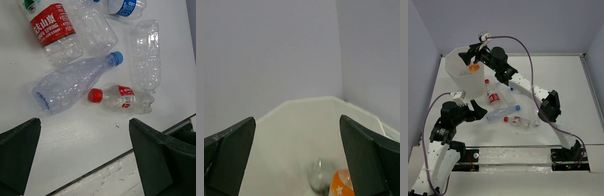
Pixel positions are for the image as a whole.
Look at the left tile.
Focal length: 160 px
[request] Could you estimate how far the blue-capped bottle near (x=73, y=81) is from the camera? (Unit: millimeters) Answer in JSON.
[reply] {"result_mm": 278}
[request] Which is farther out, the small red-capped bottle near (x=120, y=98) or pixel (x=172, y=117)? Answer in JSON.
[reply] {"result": "pixel (x=172, y=117)"}
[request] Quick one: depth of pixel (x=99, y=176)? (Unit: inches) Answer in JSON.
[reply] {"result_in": 14.0}
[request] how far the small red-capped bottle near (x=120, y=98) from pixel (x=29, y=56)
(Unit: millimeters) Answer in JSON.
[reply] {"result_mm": 197}
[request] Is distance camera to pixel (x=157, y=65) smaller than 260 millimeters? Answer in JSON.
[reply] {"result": false}
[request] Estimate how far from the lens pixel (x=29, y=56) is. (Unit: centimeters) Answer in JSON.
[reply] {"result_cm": 27.9}
